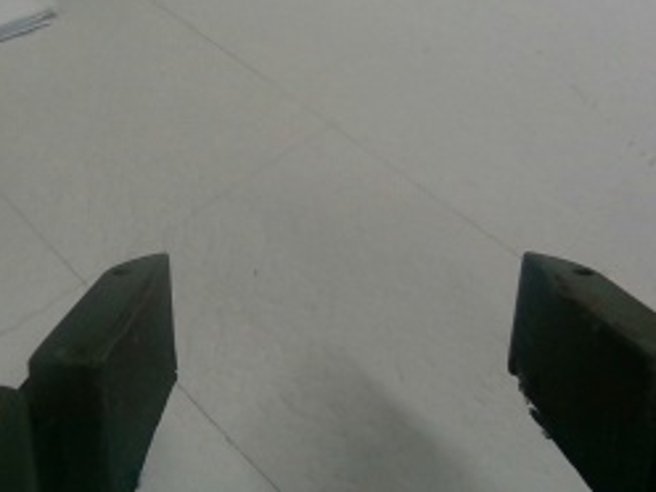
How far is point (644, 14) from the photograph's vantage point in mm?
262

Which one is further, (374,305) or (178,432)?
(374,305)

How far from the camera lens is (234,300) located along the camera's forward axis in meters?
0.14

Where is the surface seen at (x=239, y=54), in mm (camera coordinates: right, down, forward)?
(-32, -68, 204)

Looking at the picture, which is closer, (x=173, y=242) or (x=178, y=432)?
(x=178, y=432)

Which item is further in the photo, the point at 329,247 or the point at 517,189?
the point at 517,189

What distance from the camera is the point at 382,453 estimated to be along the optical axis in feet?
0.41

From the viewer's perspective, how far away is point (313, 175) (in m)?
0.17

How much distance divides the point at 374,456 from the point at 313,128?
10.4 centimetres

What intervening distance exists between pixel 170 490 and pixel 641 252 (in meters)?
0.14

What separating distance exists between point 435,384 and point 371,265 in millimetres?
36

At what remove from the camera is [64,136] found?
16.8 centimetres

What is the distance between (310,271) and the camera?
0.15 meters

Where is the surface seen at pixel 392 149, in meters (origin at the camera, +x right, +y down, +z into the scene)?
(0.020, -0.030, 0.185)

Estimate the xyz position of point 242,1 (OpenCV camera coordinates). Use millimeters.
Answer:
(-34, -96, 225)

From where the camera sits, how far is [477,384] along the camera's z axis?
138mm

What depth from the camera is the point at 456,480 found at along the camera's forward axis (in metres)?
0.12

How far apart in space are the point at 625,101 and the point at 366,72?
0.10m

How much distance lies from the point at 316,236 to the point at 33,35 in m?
0.13

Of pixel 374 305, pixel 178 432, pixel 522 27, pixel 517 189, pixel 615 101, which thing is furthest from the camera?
pixel 522 27

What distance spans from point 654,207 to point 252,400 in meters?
0.14

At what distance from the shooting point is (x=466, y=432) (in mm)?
130

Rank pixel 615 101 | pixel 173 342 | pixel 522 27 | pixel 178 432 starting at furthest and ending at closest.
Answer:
pixel 522 27
pixel 615 101
pixel 178 432
pixel 173 342
